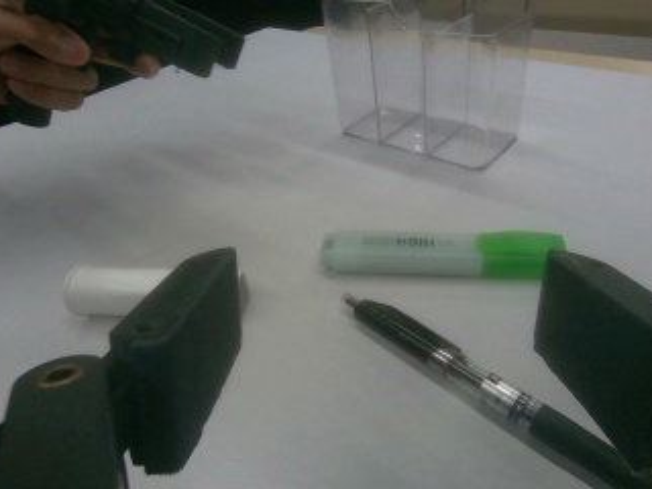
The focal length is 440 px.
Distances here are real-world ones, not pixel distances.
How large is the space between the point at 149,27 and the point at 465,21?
19.8 centimetres

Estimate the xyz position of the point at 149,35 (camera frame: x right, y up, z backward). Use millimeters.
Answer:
(-98, 116, -250)

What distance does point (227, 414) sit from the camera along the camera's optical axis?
7.22 inches

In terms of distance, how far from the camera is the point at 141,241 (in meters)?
0.29

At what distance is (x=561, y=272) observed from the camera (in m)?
0.09

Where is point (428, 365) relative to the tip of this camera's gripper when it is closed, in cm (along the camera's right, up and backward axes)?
(2.8, -4.4, -6.9)

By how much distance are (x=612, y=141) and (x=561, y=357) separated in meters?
0.27

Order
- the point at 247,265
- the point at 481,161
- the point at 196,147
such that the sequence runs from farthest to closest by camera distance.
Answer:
the point at 196,147, the point at 481,161, the point at 247,265

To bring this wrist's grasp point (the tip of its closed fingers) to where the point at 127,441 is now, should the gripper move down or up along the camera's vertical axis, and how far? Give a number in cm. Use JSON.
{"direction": "down", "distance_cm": 2.3}

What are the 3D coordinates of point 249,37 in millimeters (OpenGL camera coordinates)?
(-108, 294, -633)

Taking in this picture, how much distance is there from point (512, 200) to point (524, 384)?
0.13 meters

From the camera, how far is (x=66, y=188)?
361 millimetres

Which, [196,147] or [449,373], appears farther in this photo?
[196,147]

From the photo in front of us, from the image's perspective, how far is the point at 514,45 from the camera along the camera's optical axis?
0.26 meters

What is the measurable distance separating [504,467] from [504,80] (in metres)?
0.22

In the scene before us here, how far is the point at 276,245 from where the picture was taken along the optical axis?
26.5 centimetres

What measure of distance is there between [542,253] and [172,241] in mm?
214

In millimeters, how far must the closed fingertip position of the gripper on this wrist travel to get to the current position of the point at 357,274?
123

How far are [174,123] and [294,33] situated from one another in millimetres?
279

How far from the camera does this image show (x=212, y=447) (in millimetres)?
174

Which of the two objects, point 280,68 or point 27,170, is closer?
point 27,170

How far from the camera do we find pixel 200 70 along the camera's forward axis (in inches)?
10.22

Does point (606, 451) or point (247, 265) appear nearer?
point (606, 451)

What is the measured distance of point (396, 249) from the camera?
22.4 cm

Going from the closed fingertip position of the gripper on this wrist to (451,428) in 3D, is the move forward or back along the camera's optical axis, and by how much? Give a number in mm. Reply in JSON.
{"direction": "forward", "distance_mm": 51}

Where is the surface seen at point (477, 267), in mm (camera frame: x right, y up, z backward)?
(74, -11, -213)

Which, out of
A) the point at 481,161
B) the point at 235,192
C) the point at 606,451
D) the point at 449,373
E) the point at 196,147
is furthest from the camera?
the point at 196,147
